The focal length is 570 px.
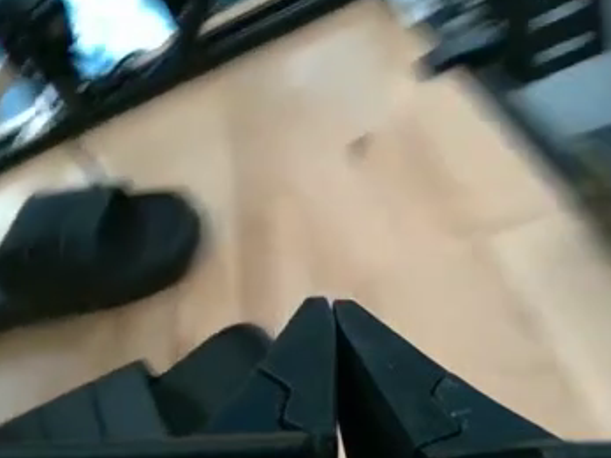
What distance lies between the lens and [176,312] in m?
0.359

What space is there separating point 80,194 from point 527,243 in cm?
29.0

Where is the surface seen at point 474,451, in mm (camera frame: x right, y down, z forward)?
(15, 19, 51)

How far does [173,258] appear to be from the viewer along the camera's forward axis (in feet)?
1.238

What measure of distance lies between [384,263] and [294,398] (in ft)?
0.849

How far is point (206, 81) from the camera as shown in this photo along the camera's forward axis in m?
0.624

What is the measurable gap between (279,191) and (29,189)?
0.337 meters

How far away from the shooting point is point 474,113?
0.391 m

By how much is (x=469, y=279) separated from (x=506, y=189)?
0.067m

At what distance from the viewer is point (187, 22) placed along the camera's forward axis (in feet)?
1.979

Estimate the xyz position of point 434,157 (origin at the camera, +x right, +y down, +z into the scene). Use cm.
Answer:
(8.3, -4.6, 37.4)

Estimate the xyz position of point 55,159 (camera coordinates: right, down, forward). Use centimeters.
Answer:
(-28.5, -7.9, 63.5)

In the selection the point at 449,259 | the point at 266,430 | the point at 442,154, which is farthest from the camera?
the point at 442,154

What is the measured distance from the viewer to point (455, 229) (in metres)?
0.320

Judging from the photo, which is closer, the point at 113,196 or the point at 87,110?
the point at 113,196

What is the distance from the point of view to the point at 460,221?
324 millimetres

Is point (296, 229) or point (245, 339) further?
point (296, 229)

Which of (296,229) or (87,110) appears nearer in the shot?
(296,229)

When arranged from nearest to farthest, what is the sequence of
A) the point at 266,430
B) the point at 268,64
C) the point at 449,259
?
the point at 266,430 → the point at 449,259 → the point at 268,64

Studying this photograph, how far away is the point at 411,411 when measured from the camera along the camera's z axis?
0.066 m

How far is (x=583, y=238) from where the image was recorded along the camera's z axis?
11.10 inches

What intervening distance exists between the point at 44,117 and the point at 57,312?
0.356 metres

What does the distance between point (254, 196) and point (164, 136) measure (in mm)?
186
